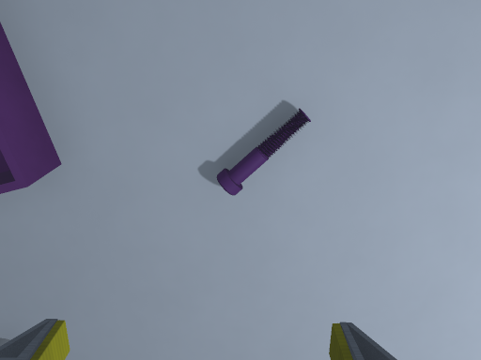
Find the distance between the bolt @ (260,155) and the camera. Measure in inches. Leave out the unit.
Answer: 12.6
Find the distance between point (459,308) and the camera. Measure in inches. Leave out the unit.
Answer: 15.9
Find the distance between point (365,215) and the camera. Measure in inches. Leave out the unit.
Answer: 14.3
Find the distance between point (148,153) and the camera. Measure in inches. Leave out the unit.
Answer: 13.3
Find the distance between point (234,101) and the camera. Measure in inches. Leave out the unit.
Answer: 12.8
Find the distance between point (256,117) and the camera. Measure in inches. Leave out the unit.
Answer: 13.0
